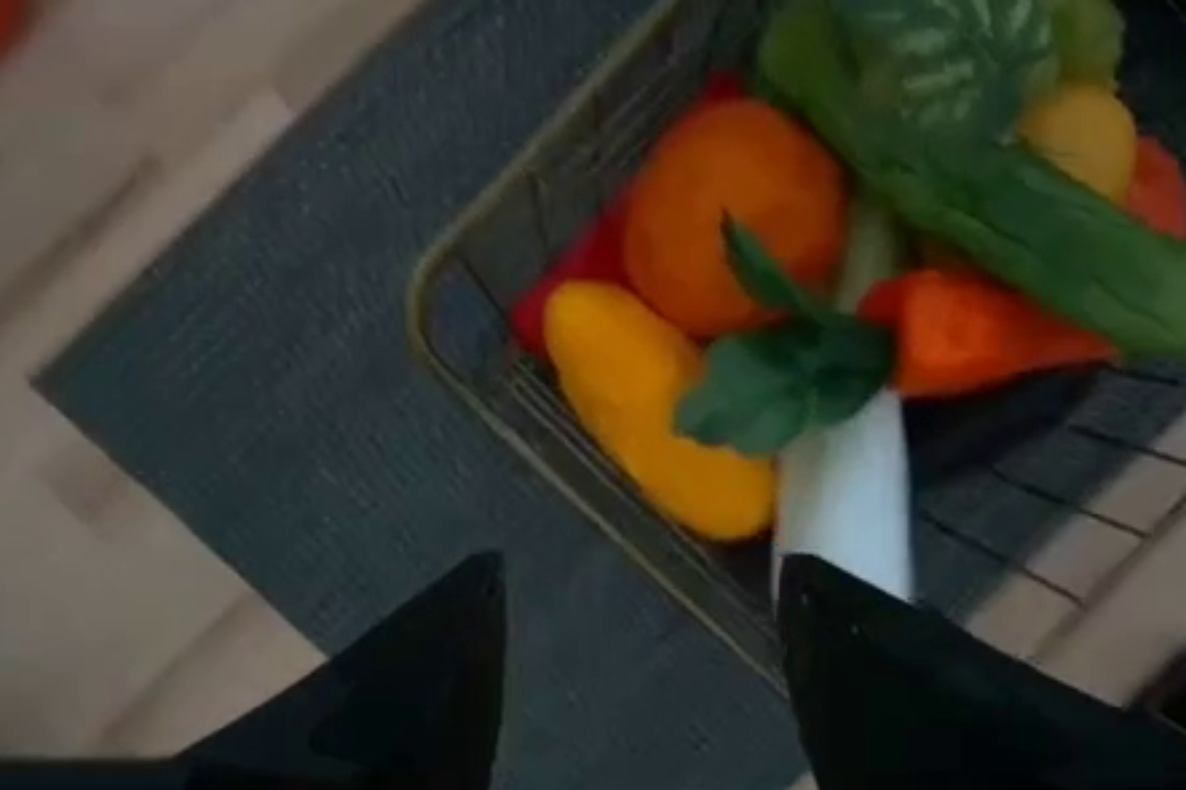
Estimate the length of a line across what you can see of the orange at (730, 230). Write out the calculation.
Real span ~ 7.2 cm
Opposite edges: (666, 316), (806, 130)
Span in the image = sqrt((806 - 666)**2 + (316 - 130)**2) = 233 px
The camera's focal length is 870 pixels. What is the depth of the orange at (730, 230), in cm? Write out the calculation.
Distance = focal length * real span / span in the image = 870 * 7.2 / 233 = 26.9 cm
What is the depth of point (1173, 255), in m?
0.224
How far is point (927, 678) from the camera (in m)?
0.072
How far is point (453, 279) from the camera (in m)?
0.352
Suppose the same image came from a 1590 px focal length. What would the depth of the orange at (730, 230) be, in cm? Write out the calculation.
Distance = focal length * real span / span in the image = 1590 * 7.2 / 233 = 49.1 cm
